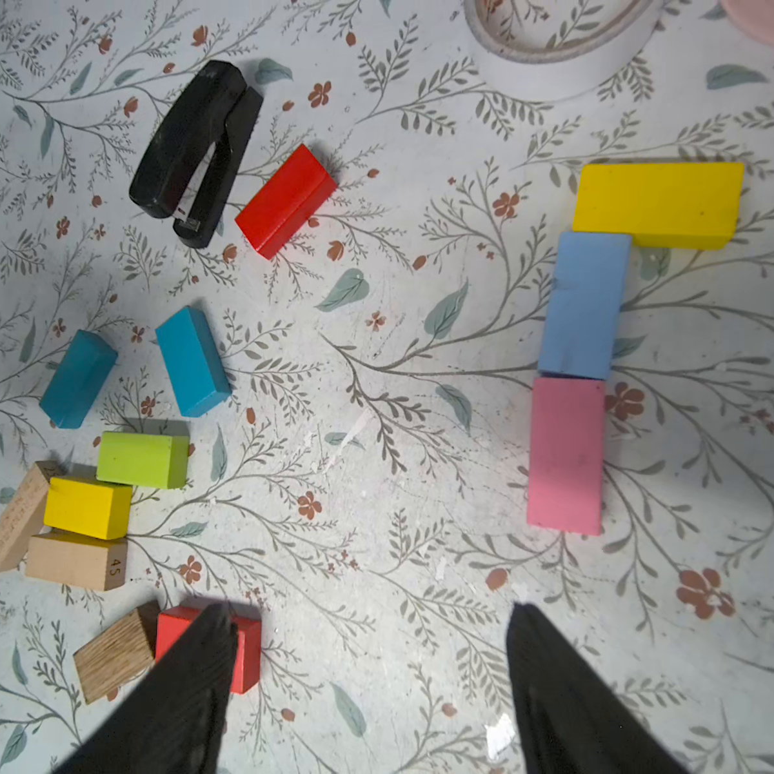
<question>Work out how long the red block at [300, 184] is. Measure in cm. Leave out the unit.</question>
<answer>6</answer>
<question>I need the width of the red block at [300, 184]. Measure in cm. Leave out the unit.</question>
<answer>3</answer>
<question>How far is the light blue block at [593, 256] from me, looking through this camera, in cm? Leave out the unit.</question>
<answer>19</answer>
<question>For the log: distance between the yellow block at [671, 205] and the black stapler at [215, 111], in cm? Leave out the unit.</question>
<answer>25</answer>
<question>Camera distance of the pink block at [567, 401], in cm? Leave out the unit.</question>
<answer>19</answer>
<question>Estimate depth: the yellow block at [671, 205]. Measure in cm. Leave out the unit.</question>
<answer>18</answer>
